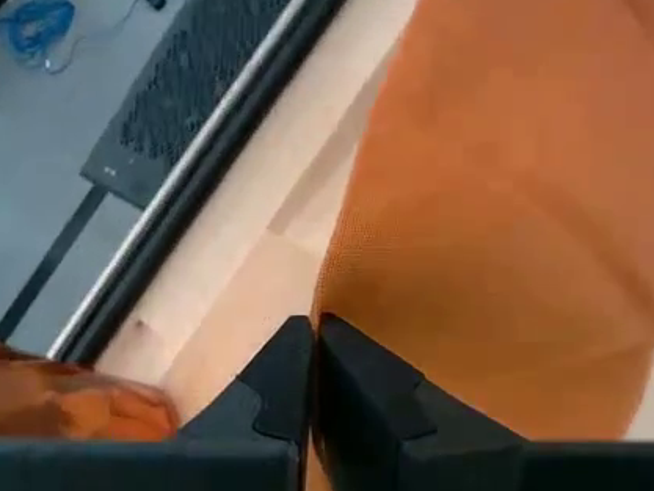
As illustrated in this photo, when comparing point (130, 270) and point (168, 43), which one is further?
point (168, 43)

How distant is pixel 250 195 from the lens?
1.147 feet

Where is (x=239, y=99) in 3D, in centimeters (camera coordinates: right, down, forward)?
(-6.3, -10.4, 35.8)

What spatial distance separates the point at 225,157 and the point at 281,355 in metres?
0.29

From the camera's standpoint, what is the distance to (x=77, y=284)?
1.38 metres

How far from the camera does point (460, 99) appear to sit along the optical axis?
0.496 feet

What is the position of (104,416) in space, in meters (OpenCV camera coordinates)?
(-0.116, 0.089, 0.249)

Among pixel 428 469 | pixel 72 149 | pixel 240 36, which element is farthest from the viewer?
pixel 72 149

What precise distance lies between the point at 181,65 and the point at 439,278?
676 mm

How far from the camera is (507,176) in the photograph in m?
0.16

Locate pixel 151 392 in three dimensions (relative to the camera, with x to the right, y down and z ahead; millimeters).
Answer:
(-111, 93, 308)

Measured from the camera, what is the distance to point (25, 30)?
1816mm

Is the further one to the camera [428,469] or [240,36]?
[240,36]

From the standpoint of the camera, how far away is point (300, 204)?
33.6cm

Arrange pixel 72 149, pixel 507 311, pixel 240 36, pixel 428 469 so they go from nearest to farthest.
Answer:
pixel 428 469 < pixel 507 311 < pixel 240 36 < pixel 72 149

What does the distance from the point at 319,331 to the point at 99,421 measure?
0.20 m

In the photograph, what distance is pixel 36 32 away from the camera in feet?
5.87

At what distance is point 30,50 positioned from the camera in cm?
176.9

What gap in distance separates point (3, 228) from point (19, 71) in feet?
2.08

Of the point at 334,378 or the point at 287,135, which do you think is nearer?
the point at 334,378

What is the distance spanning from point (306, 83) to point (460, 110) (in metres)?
0.23

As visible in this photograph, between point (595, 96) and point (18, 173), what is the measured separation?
1833mm

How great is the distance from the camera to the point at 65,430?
0.22 metres
